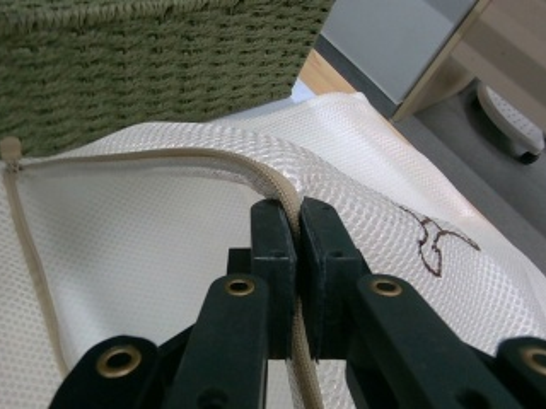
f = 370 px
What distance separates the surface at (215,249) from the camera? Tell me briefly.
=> The distance between the lens and the surface at (215,249) is 26.7 centimeters.
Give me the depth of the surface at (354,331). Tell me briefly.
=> In camera coordinates, the surface at (354,331) has a depth of 7.6 centimeters.
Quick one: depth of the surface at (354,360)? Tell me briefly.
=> Along the camera's viewing axis, the surface at (354,360) is 7.6 centimeters out.
